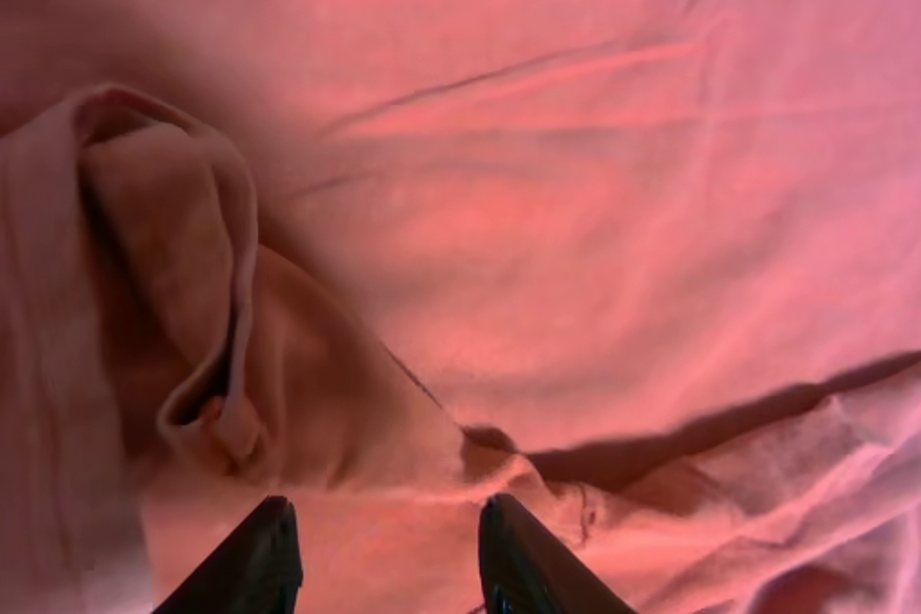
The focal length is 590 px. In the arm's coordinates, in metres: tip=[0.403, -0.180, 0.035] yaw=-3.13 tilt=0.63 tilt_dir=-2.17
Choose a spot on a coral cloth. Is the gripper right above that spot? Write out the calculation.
Coral cloth: at (91, 373)
Spot straight below the gripper: (326, 482)
Gap right in the image ≈ -0.046 m
Gap up in the image ≈ 0.025 m
Image right, in the arm's axes = (cos(yaw), sin(yaw)) = (cos(-3.13), sin(-3.13)) = (-1.000, -0.012)
Image up, in the arm's axes = (-sin(yaw), cos(yaw)) = (0.012, -1.000)
Move = gap right * image right + gap up * image up = -0.046 * (-1.000, -0.012) + 0.025 * (0.012, -1.000) = (0.046, -0.024) m
Goal = tip + move = (0.403, -0.180) + (0.046, -0.024) = (0.449, -0.204) m
Distance to move = sqrt(0.046^2 + (-0.024)^2) = 0.052 m
Lined up (within 0.02 m)? 0.052 >= 0.02, so no
